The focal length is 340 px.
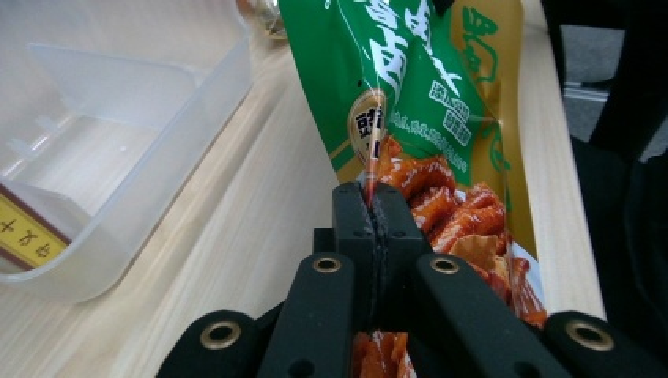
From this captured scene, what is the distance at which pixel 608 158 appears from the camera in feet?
1.077

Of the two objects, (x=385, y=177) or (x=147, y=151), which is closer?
(x=385, y=177)

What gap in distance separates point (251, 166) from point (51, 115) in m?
0.167

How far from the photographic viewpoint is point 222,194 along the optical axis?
0.752 ft

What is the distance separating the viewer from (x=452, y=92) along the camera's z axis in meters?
0.146

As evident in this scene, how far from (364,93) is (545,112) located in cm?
22.5

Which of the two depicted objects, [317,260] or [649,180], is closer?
[317,260]

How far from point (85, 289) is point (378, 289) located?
163mm

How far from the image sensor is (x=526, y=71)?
0.305 meters

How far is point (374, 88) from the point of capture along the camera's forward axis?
114 millimetres

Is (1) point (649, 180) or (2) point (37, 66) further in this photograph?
(1) point (649, 180)

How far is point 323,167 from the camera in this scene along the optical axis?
24.2cm

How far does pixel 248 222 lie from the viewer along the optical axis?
21.6 cm

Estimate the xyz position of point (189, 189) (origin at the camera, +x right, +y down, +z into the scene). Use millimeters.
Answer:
(-98, 0, 233)

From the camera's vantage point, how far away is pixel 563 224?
20.9 centimetres

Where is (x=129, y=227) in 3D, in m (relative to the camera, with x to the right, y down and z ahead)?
(-0.109, 0.020, 0.182)

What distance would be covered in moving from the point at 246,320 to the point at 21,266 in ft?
0.550
